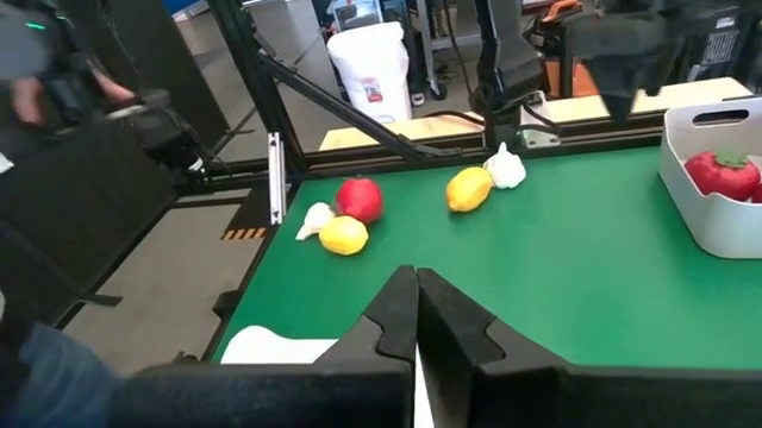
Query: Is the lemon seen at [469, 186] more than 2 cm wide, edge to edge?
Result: Yes
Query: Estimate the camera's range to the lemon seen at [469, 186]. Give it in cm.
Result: About 52.3 cm
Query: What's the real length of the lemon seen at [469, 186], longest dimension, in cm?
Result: About 7.1 cm
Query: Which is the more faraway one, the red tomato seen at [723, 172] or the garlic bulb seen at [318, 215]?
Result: The garlic bulb
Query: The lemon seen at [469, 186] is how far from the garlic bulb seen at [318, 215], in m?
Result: About 0.216 m
